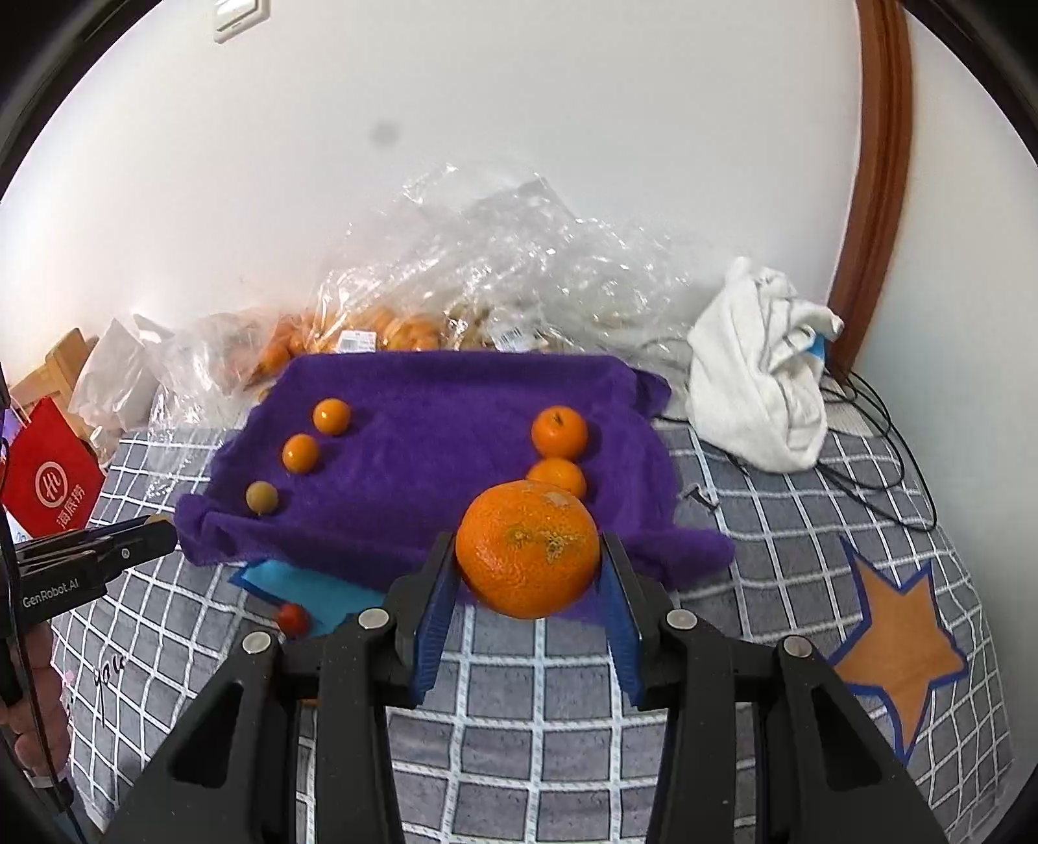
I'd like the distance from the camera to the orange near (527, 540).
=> 10.2 centimetres
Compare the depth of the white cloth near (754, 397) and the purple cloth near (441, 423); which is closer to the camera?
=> the white cloth
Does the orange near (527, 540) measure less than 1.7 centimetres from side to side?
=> no
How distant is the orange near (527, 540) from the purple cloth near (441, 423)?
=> 25.3 centimetres
